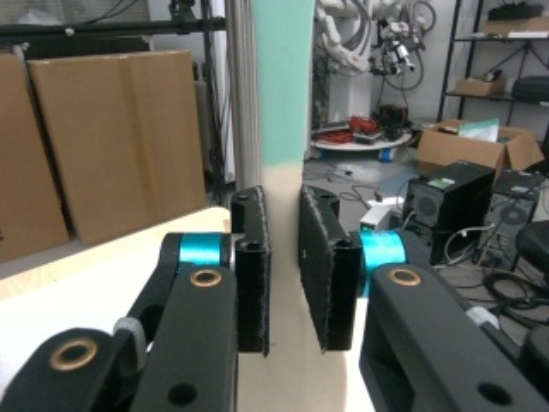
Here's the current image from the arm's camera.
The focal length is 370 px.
What's the camera depth reading for the point at (x=433, y=90)?
1: 13.98 m
2: 1.58 m
3: 6.76 m
4: 3.27 m
4: 3.27 m

The point at (x=517, y=36) and the point at (x=151, y=224): which is further from the camera?
1: the point at (x=151, y=224)
2: the point at (x=517, y=36)
2: the point at (x=517, y=36)

I want to know how far the point at (x=405, y=102) is from the camera.
1: 6.82 m
2: 3.48 m
3: 13.35 m
4: 1.78 m
2: 3.48 m

How far does the camera sit from the point at (x=453, y=119)?
1: 2.96 m
2: 4.92 m
1: 2.96 m

How far away from the viewer does the point at (x=57, y=74) sit?
1: 2.84 m
2: 1.52 m
2: 1.52 m

So is the point at (x=330, y=169) further from the camera than 6 m, would you say?
1: Yes
2: No
2: No

